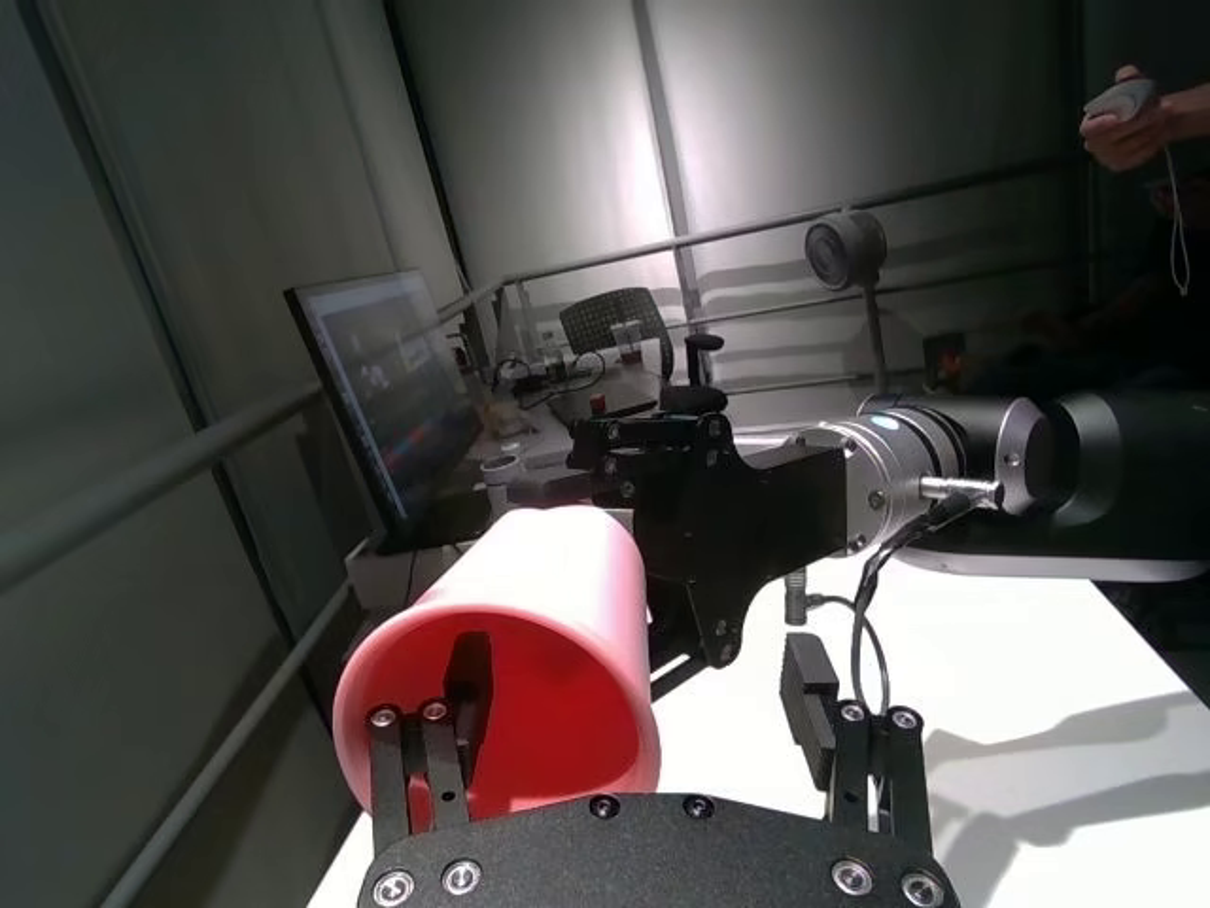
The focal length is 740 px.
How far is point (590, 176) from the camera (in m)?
3.120
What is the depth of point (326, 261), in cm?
188.6
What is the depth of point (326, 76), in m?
2.138
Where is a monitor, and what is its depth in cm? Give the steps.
Pixel: (371, 330)
Edges: (351, 281), (439, 486)
Apparent size = √((439 - 351)² + (486 - 281)²) = 223 px
True size ≈ 34.6 cm
Distance = focal length · true size / apparent size = 740 · 34.6 / 223 = 114.8 cm
